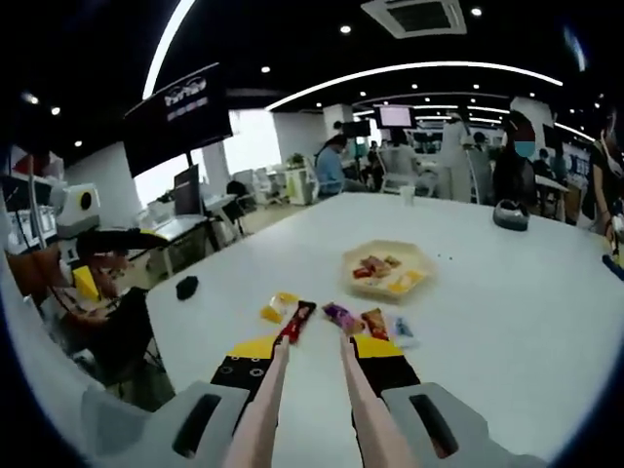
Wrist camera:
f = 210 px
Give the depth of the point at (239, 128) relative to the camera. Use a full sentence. Measured from the camera, the point at (239, 128) is 448.9 cm away.
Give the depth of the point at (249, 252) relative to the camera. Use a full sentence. Measured from the camera, the point at (249, 252) is 67.6 cm away.
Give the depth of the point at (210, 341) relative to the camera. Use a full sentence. Measured from the camera, the point at (210, 341) is 32.4 cm away.
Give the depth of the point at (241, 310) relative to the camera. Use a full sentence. Measured from the camera, the point at (241, 310) is 40.4 cm away.
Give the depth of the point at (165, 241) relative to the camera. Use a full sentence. Measured from the camera, the point at (165, 241) is 24.1 cm away.
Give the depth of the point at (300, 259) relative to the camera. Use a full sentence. Measured from the camera, the point at (300, 259) is 57.4 cm away.
